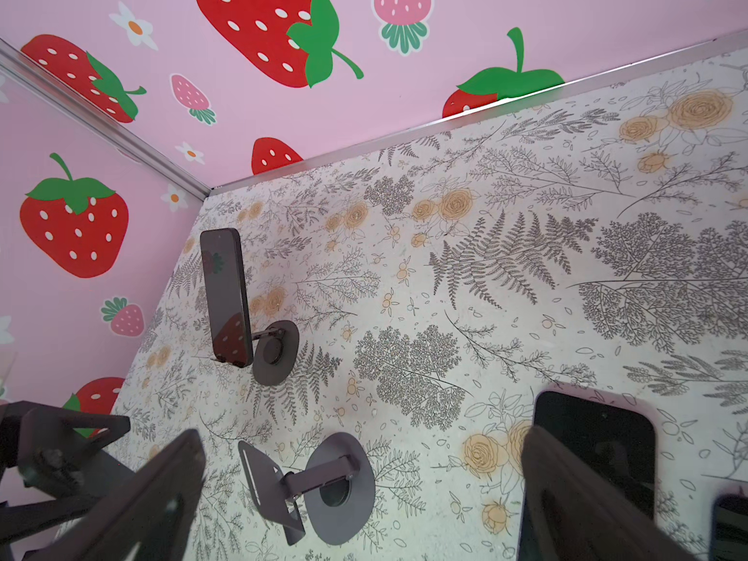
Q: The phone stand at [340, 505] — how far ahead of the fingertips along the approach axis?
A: Still 4.8 inches.
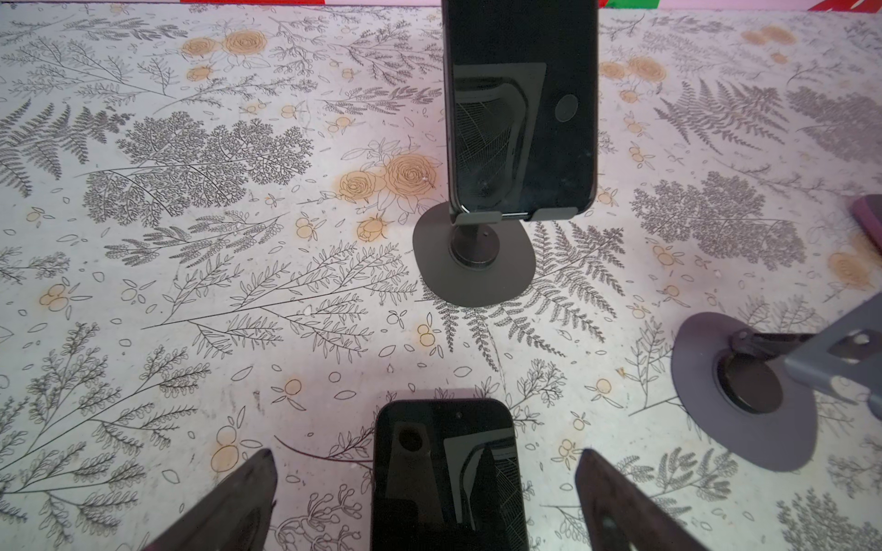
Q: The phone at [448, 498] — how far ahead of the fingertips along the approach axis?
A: Still 1.0 inches.
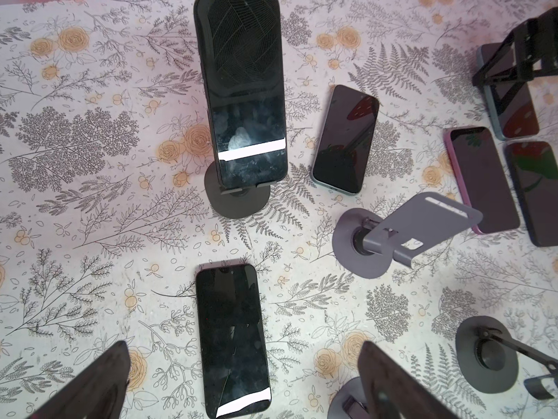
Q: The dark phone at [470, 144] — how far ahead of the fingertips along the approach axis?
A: Still 10.8 inches.
